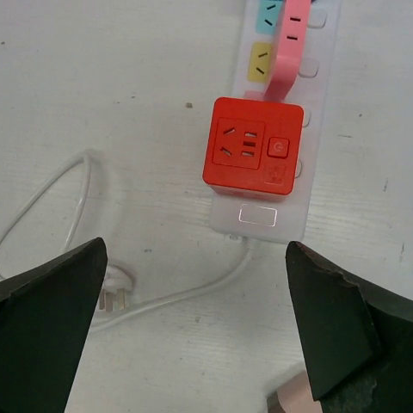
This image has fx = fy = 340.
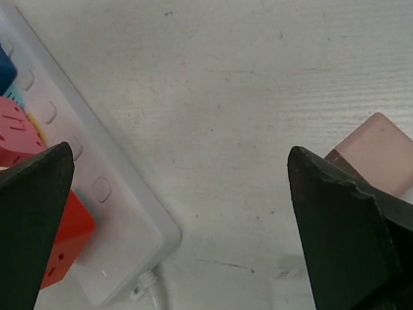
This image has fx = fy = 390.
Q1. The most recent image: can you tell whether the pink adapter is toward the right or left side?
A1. left

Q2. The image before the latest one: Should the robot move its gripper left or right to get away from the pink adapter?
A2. left

